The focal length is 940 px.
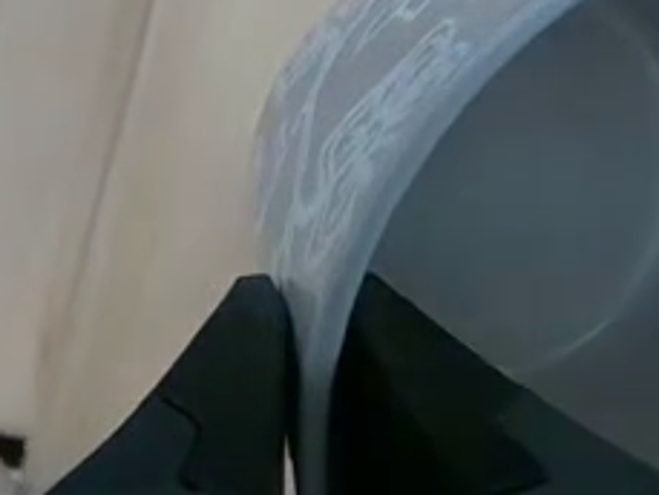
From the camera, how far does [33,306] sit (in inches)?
13.36

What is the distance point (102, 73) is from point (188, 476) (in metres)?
0.318

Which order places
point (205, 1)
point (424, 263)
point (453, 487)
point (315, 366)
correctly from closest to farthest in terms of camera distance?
point (453, 487)
point (315, 366)
point (424, 263)
point (205, 1)

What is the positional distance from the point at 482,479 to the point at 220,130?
0.536 ft

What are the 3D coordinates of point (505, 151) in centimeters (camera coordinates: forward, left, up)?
(17.5, -3.1, 1.8)

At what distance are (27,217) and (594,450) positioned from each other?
0.995 feet

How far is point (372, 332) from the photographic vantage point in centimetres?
9.0

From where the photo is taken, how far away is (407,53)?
10.8 cm

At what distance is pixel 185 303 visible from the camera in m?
0.210

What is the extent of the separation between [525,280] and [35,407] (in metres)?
0.217

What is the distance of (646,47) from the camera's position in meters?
0.172

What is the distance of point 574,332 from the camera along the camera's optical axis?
0.612 ft

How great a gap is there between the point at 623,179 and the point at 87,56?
0.239 meters

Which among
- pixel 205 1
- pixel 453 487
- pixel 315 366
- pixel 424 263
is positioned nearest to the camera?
pixel 453 487

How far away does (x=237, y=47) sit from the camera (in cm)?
22.2

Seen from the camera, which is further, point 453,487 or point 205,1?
point 205,1

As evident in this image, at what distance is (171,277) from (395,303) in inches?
4.64

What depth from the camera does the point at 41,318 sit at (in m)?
0.340

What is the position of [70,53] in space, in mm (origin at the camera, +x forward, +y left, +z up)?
(354, 102, 76)

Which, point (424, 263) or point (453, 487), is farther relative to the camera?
point (424, 263)

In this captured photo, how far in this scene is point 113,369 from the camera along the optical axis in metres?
0.201

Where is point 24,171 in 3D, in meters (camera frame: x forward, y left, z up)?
(0.342, 0.116, 0.029)
